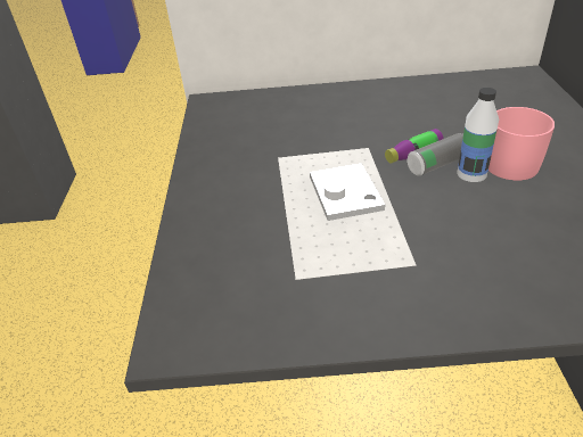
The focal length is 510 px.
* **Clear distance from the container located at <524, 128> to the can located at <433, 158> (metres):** 0.029
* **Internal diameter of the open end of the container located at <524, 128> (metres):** 0.111
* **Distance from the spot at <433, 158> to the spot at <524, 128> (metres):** 0.213
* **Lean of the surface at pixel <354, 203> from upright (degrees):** 90
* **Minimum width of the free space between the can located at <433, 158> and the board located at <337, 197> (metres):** 0.090
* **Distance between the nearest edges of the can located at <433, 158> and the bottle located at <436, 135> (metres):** 0.011
